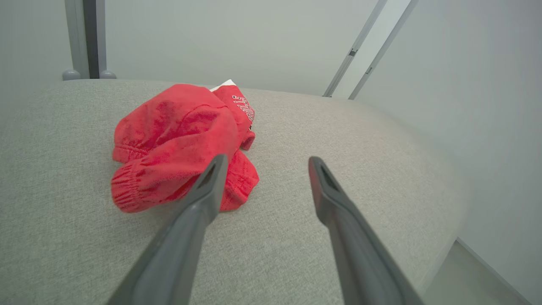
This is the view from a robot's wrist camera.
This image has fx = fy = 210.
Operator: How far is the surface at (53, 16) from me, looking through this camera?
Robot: About 16.3 inches.
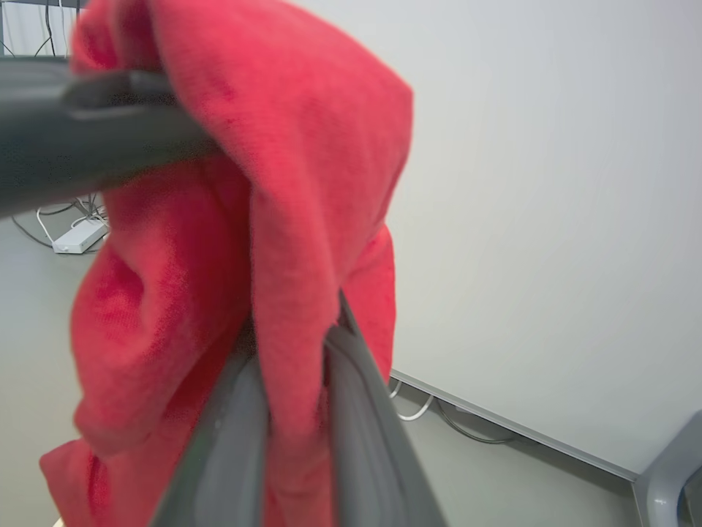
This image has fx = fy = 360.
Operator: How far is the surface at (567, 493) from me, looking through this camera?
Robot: About 24.3 inches.
